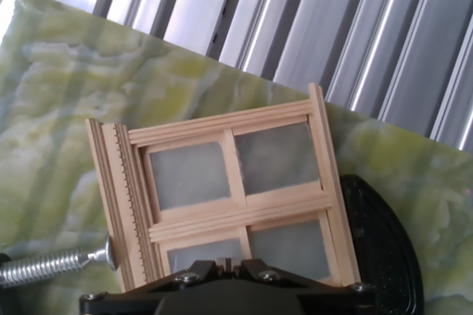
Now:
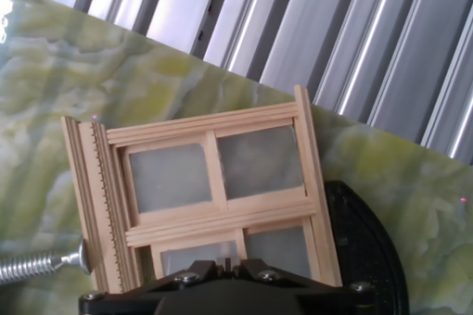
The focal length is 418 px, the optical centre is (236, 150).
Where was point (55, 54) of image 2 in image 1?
[75, 58]
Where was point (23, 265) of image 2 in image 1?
[51, 263]
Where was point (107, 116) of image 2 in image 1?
[127, 117]
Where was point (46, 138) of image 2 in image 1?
[69, 140]
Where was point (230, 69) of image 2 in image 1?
[245, 70]
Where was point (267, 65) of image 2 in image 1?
[280, 64]
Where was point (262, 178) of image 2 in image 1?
[279, 174]
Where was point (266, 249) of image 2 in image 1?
[283, 243]
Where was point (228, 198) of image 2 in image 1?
[247, 194]
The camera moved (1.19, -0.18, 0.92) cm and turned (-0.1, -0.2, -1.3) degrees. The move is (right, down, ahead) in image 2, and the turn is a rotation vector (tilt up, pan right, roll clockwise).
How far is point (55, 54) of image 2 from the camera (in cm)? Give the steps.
Match in image 1: (75, 58)
Lens distortion: small
With the camera's turn undone = (75, 58) rotated by (0.1, 0.2, 1.3) degrees = (79, 54)
Parallax in x = 79 - 55 = 24 px
Pixels from centre = 79 - 236 = -157 px
Depth = (focal length × move right - pixels from centre × move ahead) / parallax = (418 × 1.19 - (-157) × 0.92) / 24 = (497.42 - (-144.44)) / 24 = 641.86 / 24 = 26.7 cm
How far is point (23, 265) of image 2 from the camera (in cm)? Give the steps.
Match in image 1: (51, 263)
Lens distortion: small
With the camera's turn undone = (51, 263) rotated by (0.1, 0.2, 1.3) degrees = (50, 258)
Parallax in x = 50 - 23 = 27 px
Pixels from centre = 50 - 236 = -186 px
Depth = (focal length × move right - pixels from centre × move ahead) / parallax = (418 × 1.19 - (-186) × 0.92) / 27 = (497.42 - (-171.12)) / 27 = 668.54 / 27 = 24.8 cm
